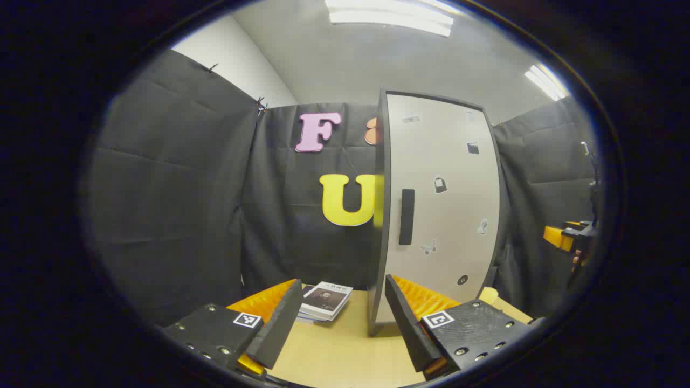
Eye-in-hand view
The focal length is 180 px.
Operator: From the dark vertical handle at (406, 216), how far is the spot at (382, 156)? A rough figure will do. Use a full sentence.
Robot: The distance from the dark vertical handle at (406, 216) to the spot at (382, 156) is 21 cm.
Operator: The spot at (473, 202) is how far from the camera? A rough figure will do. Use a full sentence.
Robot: Looking through the camera, the spot at (473, 202) is about 42 cm away.
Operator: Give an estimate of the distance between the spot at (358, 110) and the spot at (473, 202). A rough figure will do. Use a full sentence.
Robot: The distance of the spot at (358, 110) from the spot at (473, 202) is about 109 cm.
